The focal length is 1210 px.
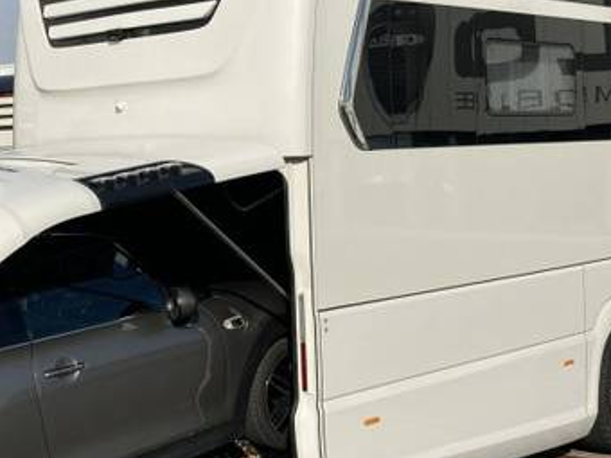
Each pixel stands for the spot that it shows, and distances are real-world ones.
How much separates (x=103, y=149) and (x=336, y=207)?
4.66ft

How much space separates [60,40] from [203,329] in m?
2.13

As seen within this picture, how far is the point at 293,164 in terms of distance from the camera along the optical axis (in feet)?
19.5

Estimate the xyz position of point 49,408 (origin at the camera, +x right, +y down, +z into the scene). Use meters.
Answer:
(-1.16, 0.82, 5.44)

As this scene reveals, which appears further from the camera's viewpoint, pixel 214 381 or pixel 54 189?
pixel 214 381

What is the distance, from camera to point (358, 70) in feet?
20.1

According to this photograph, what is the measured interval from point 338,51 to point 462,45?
98 centimetres

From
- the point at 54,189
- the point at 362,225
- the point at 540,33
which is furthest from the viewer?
the point at 540,33

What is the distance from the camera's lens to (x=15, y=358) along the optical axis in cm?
540

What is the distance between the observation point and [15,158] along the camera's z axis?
6116mm

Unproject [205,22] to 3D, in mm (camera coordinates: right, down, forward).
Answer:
(-523, -1082, 6352)

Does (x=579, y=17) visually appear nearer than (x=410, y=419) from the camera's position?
No

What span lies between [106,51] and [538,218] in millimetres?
2702

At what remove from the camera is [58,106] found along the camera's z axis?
284 inches

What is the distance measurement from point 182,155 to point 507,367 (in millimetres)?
2375

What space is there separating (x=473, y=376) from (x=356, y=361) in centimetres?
94

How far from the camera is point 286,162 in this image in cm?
594

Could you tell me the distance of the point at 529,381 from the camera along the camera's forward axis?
7128 mm

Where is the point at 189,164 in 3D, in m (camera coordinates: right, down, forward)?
(-0.54, -0.30, 5.64)

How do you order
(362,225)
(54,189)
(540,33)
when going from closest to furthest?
(54,189)
(362,225)
(540,33)

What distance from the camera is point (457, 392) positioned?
6644mm

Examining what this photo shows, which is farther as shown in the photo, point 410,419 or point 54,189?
point 410,419

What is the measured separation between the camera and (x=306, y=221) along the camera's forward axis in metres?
5.90
